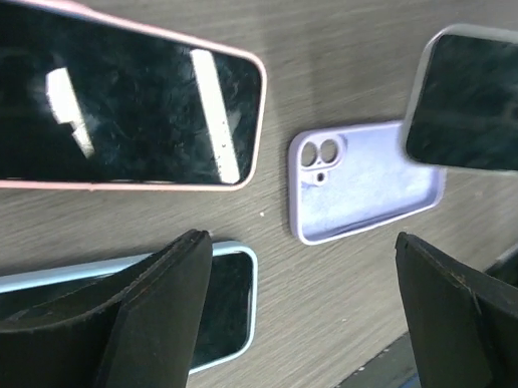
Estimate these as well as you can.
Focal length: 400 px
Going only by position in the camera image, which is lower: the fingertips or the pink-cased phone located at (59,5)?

The fingertips

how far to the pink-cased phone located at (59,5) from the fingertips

Roughly 0.135 m

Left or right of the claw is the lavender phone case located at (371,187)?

Right

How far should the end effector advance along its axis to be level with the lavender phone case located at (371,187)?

Roughly 0.111 m

